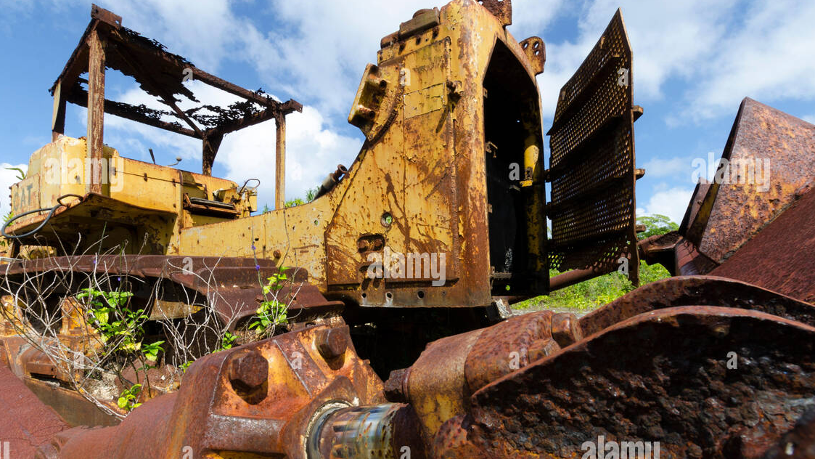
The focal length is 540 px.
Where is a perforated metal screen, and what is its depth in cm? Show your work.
Pixel: (594, 161)
Edges: (588, 267), (617, 12)
Apparent span = sqrt((617 - 588)^2 + (267 - 12)^2) = 257 px
Real span: about 95.0 cm
Depth = focal length * real span / apparent span = 540 * 95.0 / 257 = 199.6 cm
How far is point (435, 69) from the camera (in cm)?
174.4
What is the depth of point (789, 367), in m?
0.475
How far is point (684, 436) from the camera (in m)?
0.499
